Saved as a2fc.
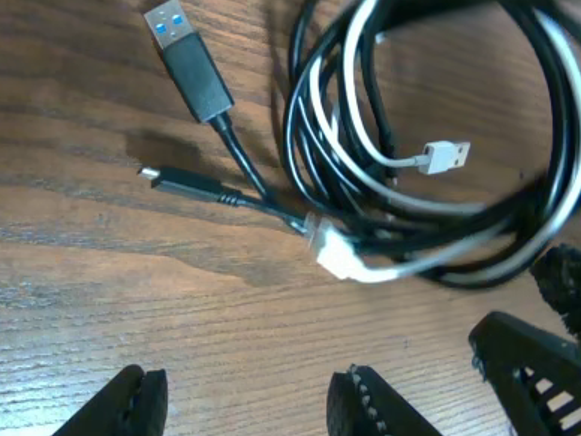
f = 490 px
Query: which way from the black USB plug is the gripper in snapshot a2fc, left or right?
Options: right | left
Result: right
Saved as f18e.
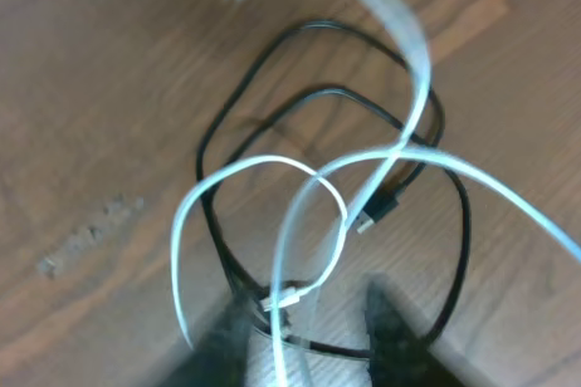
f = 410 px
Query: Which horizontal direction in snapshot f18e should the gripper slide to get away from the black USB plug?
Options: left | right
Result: left
